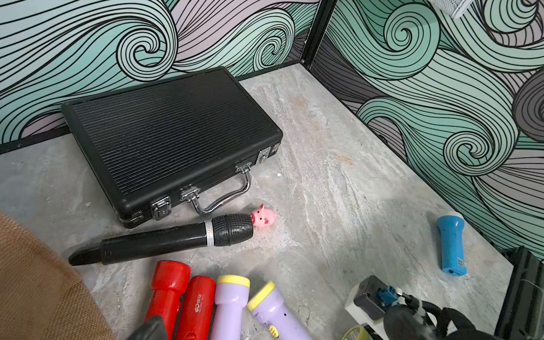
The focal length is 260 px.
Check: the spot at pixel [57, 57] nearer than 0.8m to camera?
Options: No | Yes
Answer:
Yes
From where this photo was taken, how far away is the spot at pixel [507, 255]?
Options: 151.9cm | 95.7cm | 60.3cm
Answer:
60.3cm
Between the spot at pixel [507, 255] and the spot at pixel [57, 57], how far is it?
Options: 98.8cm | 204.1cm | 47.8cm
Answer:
98.8cm
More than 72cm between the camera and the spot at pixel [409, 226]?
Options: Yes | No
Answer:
No
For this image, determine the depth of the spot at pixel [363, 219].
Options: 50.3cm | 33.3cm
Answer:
50.3cm
